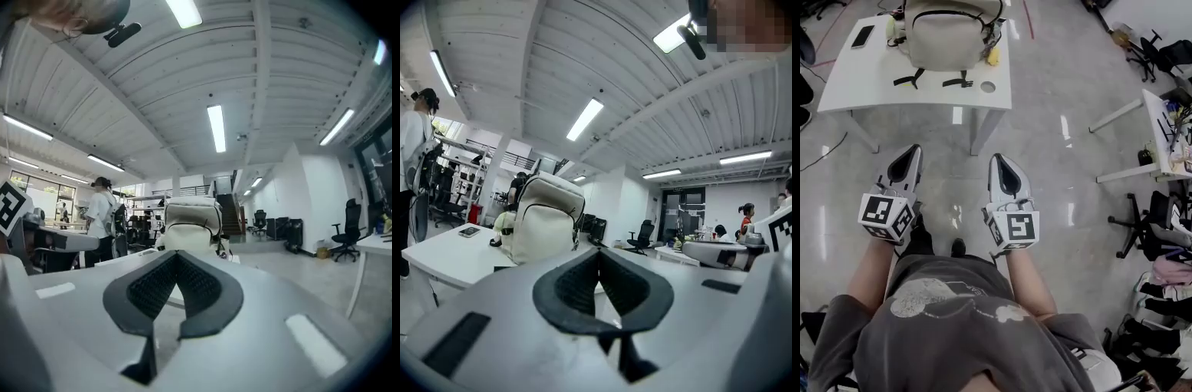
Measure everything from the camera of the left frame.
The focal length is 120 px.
What's the distance from my viewpoint to the spot at pixel (92, 178)?
[A] 3.67 m
[B] 8.06 m
A
Camera-to-backpack at (192, 223) range?
[A] 0.60 m
[B] 0.31 m
[C] 1.15 m
A
What margin of depth does the spot at pixel (148, 202) have over the spot at pixel (212, 208)?
[A] 1.39 m
[B] 2.25 m
[C] 3.66 m
C
From the spot at pixel (214, 237), how far is the backpack at (192, 223)?
[A] 0.08 m
[B] 0.13 m
B
Does the spot at pixel (92, 129) sit beyond the 0.68 m mark from the camera?
[A] Yes
[B] No
A
does the camera sit more than 0.76 m from the spot at pixel (124, 116)
[A] Yes
[B] No
A
Checking: how far is the spot at pixel (214, 237) from my camera right now?
[A] 0.18 m
[B] 0.39 m
[C] 0.57 m
[D] 0.26 m
C
Using depth, how far is the spot at pixel (148, 202) from the spot at pixel (212, 208)?
[A] 7.40 m
[B] 4.13 m
[C] 2.30 m
[D] 1.28 m
B
